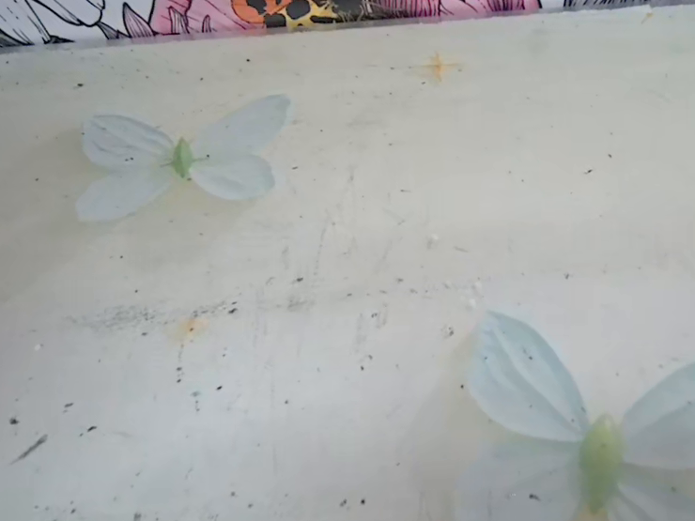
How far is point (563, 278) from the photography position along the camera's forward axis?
249mm

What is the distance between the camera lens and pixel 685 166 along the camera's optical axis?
279 mm

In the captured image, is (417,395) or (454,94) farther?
(454,94)

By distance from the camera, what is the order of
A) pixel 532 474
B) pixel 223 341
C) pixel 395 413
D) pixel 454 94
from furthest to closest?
pixel 454 94 → pixel 223 341 → pixel 395 413 → pixel 532 474

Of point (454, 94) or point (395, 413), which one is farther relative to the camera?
point (454, 94)

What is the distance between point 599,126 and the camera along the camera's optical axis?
1.012ft

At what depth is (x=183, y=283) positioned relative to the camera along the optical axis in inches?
11.18

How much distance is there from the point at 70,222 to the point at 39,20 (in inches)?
8.37

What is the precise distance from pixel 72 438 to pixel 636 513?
18.7 cm

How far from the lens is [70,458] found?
0.239m

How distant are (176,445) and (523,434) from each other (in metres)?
0.116

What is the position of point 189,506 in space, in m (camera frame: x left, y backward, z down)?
(0.045, -0.220, 0.071)

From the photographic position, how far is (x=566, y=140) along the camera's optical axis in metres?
0.305

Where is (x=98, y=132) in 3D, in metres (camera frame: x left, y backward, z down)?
(0.123, -0.367, -0.064)

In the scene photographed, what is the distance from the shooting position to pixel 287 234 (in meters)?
0.293

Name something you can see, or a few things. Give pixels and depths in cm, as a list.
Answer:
- table mat (295, 253): 28.4 cm

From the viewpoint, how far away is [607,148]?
0.972ft

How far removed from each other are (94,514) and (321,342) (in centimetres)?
8.4
